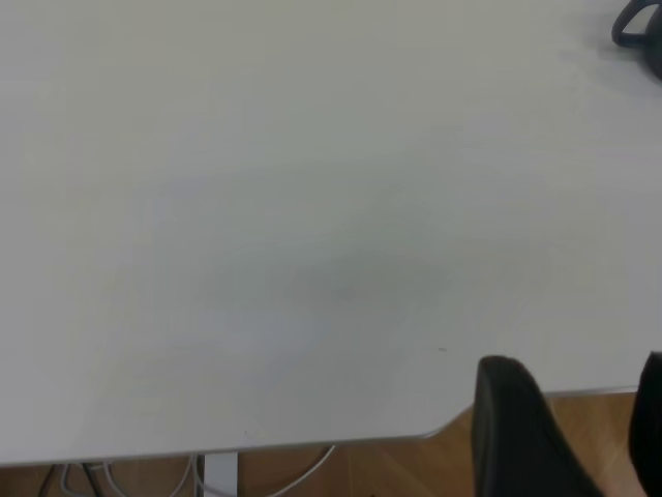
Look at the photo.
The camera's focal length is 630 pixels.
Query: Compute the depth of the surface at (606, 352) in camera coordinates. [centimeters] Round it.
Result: approximately 46 centimetres
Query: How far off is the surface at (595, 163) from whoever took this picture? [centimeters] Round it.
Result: approximately 53 centimetres
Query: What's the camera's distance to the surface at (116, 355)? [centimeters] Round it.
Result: approximately 45 centimetres
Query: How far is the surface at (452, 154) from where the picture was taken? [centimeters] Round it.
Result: approximately 53 centimetres
